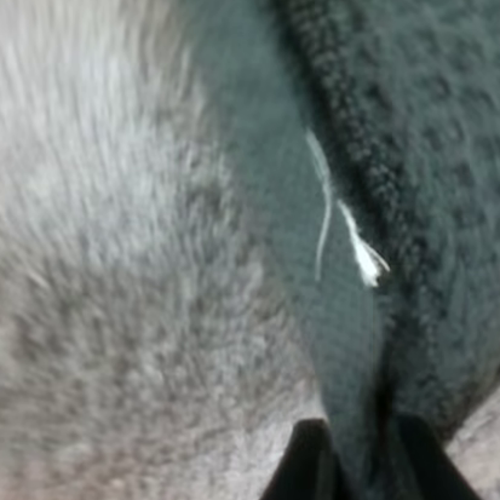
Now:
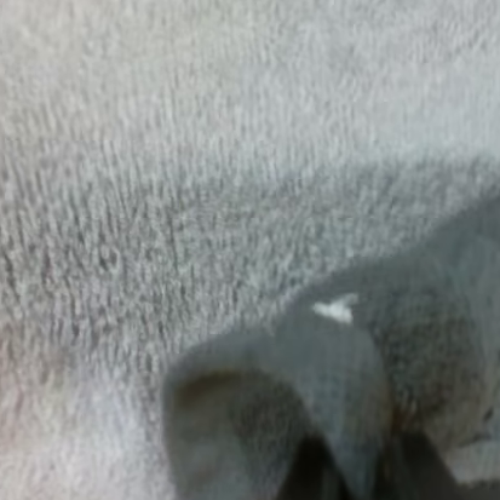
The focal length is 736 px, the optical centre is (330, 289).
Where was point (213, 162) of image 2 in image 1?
out of view
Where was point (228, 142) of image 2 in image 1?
out of view
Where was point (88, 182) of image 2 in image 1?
out of view
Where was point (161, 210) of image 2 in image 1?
out of view
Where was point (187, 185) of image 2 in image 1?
out of view
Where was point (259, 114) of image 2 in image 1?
out of view
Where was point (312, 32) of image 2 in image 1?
out of view
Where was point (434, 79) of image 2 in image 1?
out of view
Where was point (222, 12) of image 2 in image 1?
out of view
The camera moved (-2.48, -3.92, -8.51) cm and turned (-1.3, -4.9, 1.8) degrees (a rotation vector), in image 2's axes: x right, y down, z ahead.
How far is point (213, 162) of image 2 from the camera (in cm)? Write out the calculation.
Same point in image 1: out of view, so can't triangulate
Estimated depth ≈ 18.5 cm
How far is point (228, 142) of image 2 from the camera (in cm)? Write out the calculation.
Same point in image 1: out of view, so can't triangulate
Estimated depth ≈ 18.6 cm
